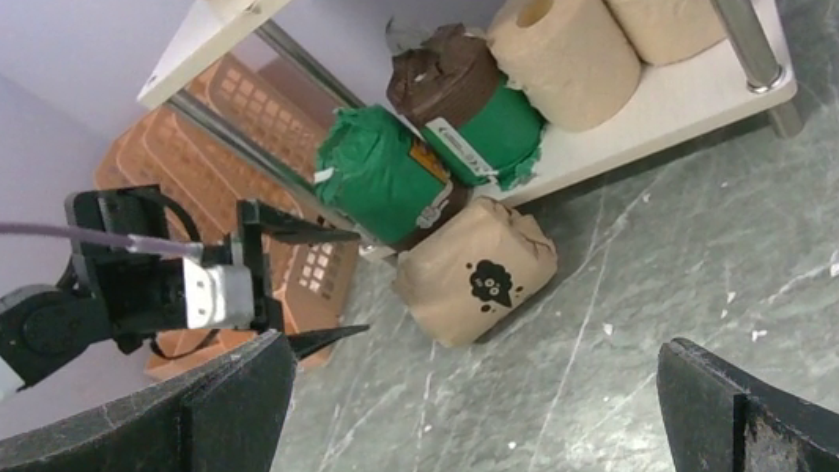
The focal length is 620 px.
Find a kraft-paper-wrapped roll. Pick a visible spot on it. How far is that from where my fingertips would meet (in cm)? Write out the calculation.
Where the fingertips would meet: pixel (485, 344), depth: about 14.9 cm
Kraft-paper-wrapped roll: pixel (558, 41), depth: about 53.2 cm
Ahead = object depth - fingertip depth = 53.2 - 14.9 = 38.3 cm
Right of the fingertips: about 5.5 cm
Down from the fingertips: about -21.7 cm
Distance = sqrt(ahead^2 + right^2 + down^2) = sqrt(38.3^2 + 5.5^2 + (-21.7)^2) = 44.4 cm
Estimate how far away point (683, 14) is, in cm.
53.0
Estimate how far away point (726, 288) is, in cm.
50.2
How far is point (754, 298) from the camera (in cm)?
48.3
